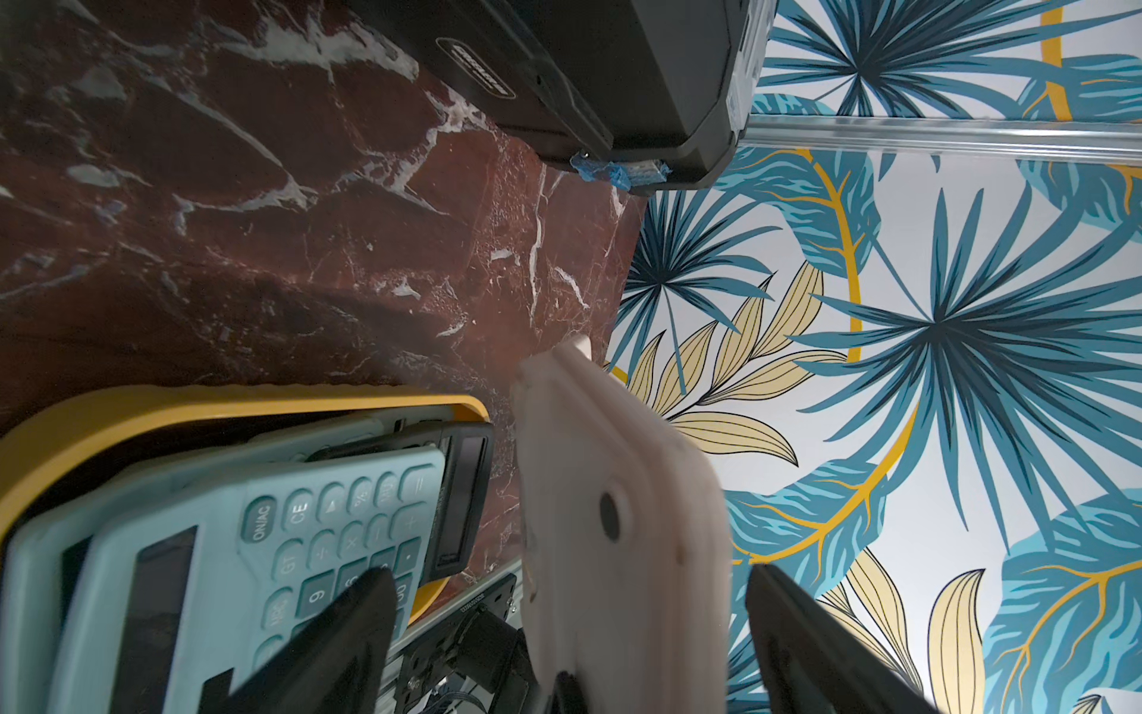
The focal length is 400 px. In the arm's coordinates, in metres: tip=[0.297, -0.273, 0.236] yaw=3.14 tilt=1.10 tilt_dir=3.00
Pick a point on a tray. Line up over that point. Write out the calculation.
Tray: pixel (187, 401)
Going straight down, the gripper lands at: (137, 347)
Gap right in the picture: about -0.009 m (as if seen from straight overhead; perspective puts the point's pixel right of the landing spot)
Gap up in the picture: about 0.000 m
Picture right, in the arm's axes = (cos(yaw), sin(yaw)) = (cos(3.14), sin(3.14)) = (-1.000, 0.002)
Picture up, in the arm's axes = (-sin(yaw), cos(yaw)) = (-0.002, -1.000)
Move = gap right * picture right + gap up * picture up = -0.009 * (-1.000, 0.002) + 0.000 * (-0.002, -1.000) = (0.009, 0.000) m
New position = tip + move = (0.297, -0.273) + (0.009, 0.000) = (0.306, -0.273) m
Length of the move = sqrt(0.009^2 + 0.000^2) = 0.009 m
Lined up before moving (within 0.02 m)? 0.009 < 0.02, so yes
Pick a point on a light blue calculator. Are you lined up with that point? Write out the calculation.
Light blue calculator: pixel (279, 556)
Going straight down, the gripper lands at: (137, 347)
Gap right in the picture: about -0.016 m (as if seen from straight overhead; perspective puts the point's pixel right of the landing spot)
Gap up in the picture: about -0.063 m
Picture right, in the arm's axes = (cos(yaw), sin(yaw)) = (cos(3.14), sin(3.14)) = (-1.000, 0.002)
Picture up, in the arm's axes = (-sin(yaw), cos(yaw)) = (-0.002, -1.000)
Move = gap right * picture right + gap up * picture up = -0.016 * (-1.000, 0.002) + (-0.063) * (-0.002, -1.000) = (0.016, 0.063) m
New position = tip + move = (0.297, -0.273) + (0.016, 0.063) = (0.313, -0.210) m
Length of the move = sqrt(0.016^2 + 0.063^2) = 0.065 m
Lined up (within 0.02 m)? 0.065 >= 0.02, so no
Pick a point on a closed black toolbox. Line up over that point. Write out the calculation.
Closed black toolbox: pixel (586, 62)
Going straight down, the gripper lands at: (137, 347)
Gap right in the picture: about 0.175 m
Gap up in the picture: about 0.098 m
Picture right, in the arm's axes = (cos(yaw), sin(yaw)) = (cos(3.14), sin(3.14)) = (-1.000, 0.002)
Picture up, in the arm's axes = (-sin(yaw), cos(yaw)) = (-0.002, -1.000)
Move = gap right * picture right + gap up * picture up = 0.175 * (-1.000, 0.002) + 0.098 * (-0.002, -1.000) = (-0.175, -0.098) m
New position = tip + move = (0.297, -0.273) + (-0.175, -0.098) = (0.122, -0.371) m
Length of the move = sqrt((-0.175)^2 + (-0.098)^2) = 0.201 m
Lined up before moving (within 0.02 m)? 0.201 >= 0.02, so no
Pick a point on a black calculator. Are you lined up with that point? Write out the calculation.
Black calculator: pixel (465, 494)
Going straight down, the gripper lands at: (137, 347)
Gap right in the picture: about 0.097 m
Gap up in the picture: about -0.162 m
Picture right, in the arm's axes = (cos(yaw), sin(yaw)) = (cos(3.14), sin(3.14)) = (-1.000, 0.002)
Picture up, in the arm's axes = (-sin(yaw), cos(yaw)) = (-0.002, -1.000)
Move = gap right * picture right + gap up * picture up = 0.097 * (-1.000, 0.002) + (-0.162) * (-0.002, -1.000) = (-0.097, 0.162) m
New position = tip + move = (0.297, -0.273) + (-0.097, 0.162) = (0.200, -0.111) m
Length of the move = sqrt((-0.097)^2 + 0.162^2) = 0.189 m
Lined up (within 0.02 m)? 0.189 >= 0.02, so no
